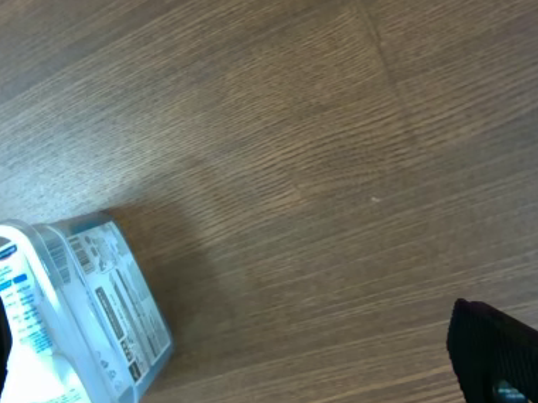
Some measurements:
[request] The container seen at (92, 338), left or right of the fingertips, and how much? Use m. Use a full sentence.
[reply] The arm's lateral step to align the jaws with the container seen at (92, 338) is 0.078 meters to the left.
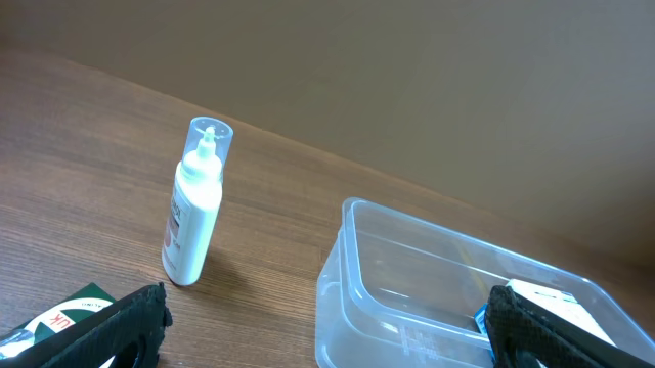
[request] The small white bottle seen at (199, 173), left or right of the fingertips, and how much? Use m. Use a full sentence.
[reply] The arm's lateral step to align the jaws with the small white bottle seen at (199, 173) is 0.092 meters to the left.
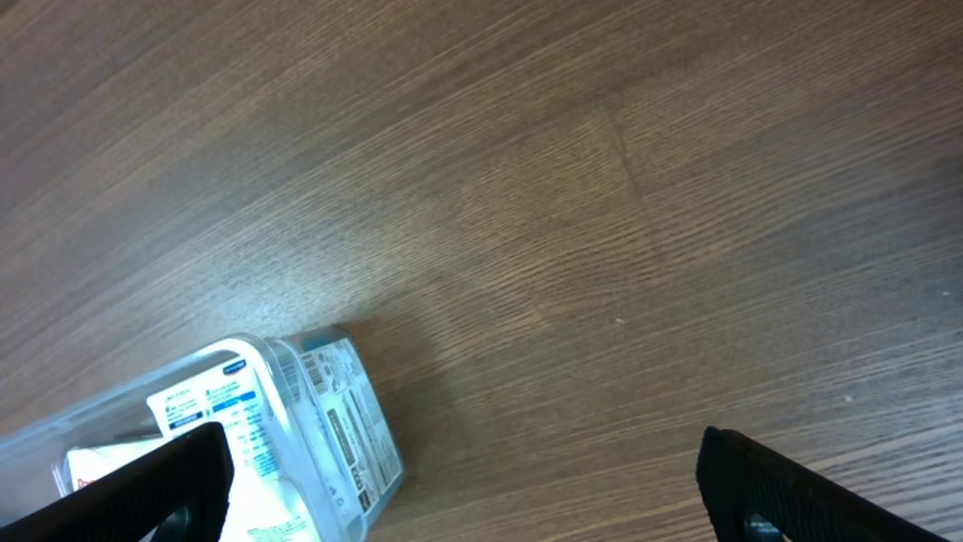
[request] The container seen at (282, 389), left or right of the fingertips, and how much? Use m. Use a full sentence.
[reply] The arm's lateral step to align the jaws with the container seen at (282, 389) is 0.095 meters to the left.
